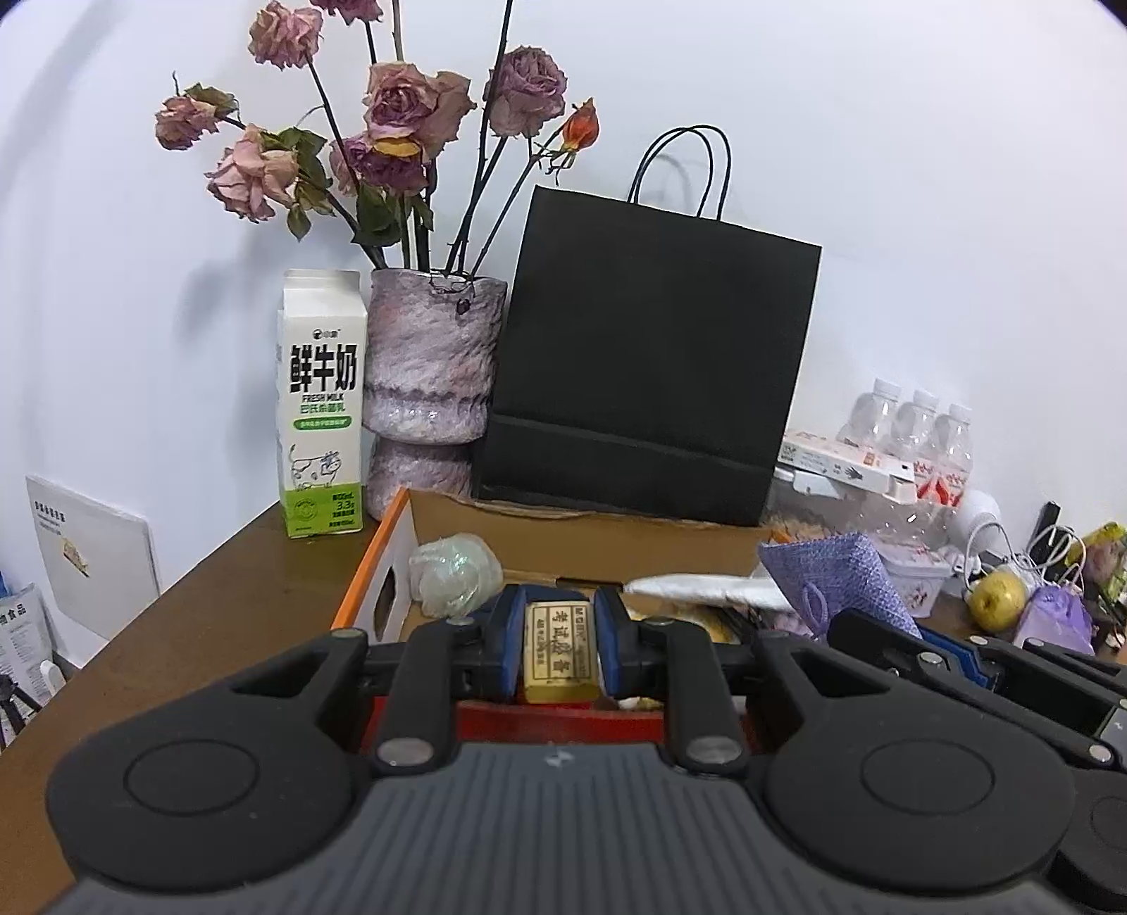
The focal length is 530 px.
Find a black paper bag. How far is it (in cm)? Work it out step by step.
Position in the image: (655, 331)
Edges: (500, 338), (790, 399)
Size in pixels = √((790 - 500)² + (399 - 338)²) = 296 px
Physical size ≈ 24.9 cm
Depth = focal length · physical size / size in pixels = 530 · 24.9 / 296 = 44.6 cm
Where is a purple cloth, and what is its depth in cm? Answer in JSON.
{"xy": [827, 576], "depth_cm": 17.1}
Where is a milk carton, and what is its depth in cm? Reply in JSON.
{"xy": [322, 319], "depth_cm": 38.0}
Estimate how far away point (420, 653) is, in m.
0.087
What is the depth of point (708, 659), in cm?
8.7
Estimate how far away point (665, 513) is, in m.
0.456
